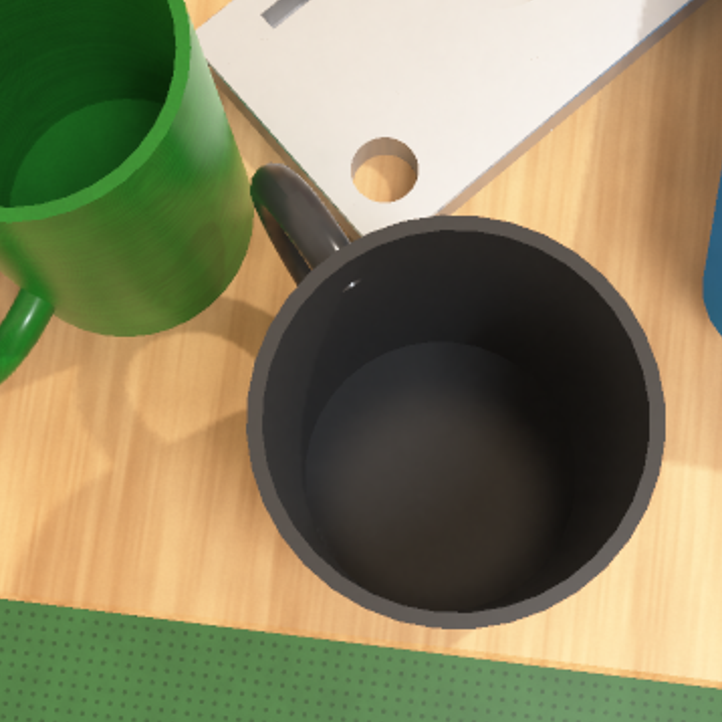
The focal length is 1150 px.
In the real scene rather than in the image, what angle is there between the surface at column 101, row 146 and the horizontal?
0°
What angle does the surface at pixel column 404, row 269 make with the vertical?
0°
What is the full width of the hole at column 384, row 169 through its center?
18 millimetres
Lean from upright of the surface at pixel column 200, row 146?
0°
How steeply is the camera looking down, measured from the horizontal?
78°
